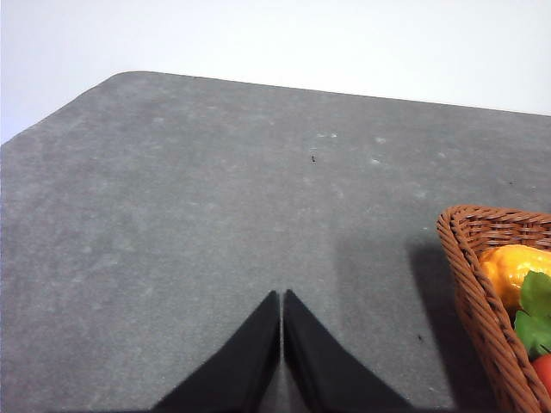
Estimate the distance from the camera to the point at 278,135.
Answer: Approx. 54.0 centimetres
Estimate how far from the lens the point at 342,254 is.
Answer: Approx. 33.8 centimetres
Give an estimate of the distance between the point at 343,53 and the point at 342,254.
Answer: Approx. 47.5 centimetres
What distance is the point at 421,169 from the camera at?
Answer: Approx. 49.0 centimetres
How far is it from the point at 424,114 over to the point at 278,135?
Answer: Approx. 28.9 centimetres
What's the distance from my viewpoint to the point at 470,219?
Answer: Approx. 28.8 centimetres
